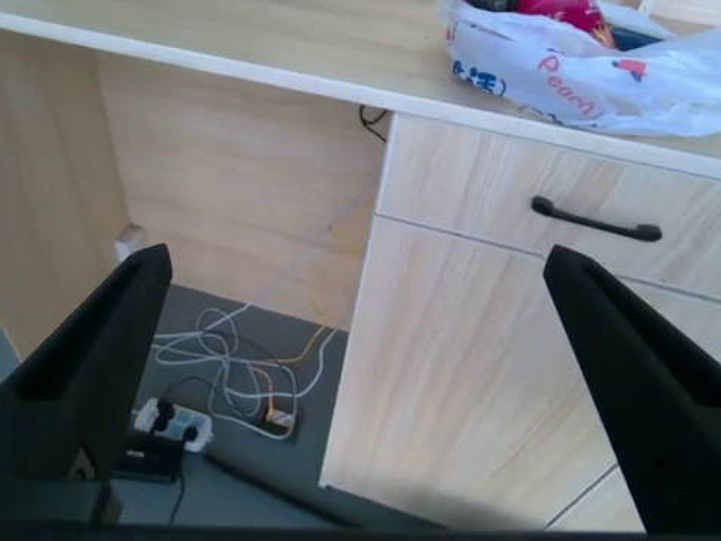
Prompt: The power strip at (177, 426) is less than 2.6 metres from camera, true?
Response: yes

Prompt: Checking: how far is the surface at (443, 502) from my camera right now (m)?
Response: around 1.002 metres

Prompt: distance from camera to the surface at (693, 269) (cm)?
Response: around 54.4 centimetres

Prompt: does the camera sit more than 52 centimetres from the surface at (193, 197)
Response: yes

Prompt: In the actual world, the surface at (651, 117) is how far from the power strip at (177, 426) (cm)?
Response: around 109.6 centimetres

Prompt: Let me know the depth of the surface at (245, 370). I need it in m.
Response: around 1.283 metres

